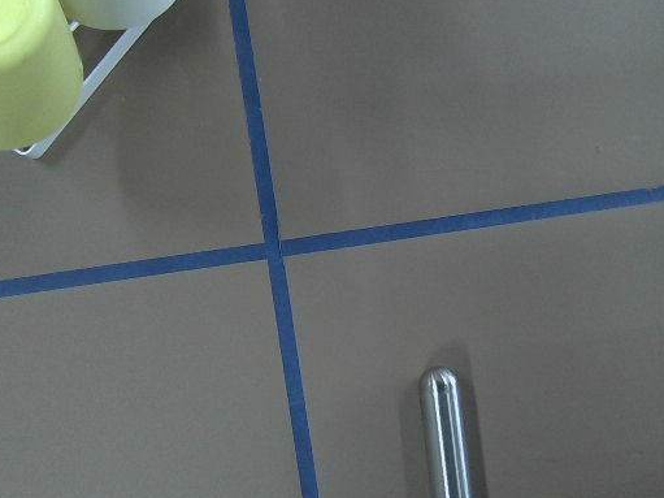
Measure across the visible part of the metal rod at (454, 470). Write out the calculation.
True size: about 2.2 cm
Edges: (431, 474), (468, 469)
Size in pixels = sqrt((468 - 431)^2 + (474 - 469)^2) = 37 px
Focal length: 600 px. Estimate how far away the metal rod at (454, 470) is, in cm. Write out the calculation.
Depth = focal length * true size / size in pixels = 600 * 2.2 / 37 = 35.7 cm
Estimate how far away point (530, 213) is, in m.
0.370
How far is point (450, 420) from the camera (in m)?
0.356
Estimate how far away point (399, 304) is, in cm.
36.5
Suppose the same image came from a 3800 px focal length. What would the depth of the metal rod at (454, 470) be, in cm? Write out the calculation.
Depth = focal length * true size / size in pixels = 3800 * 2.2 / 37 = 225.9 cm
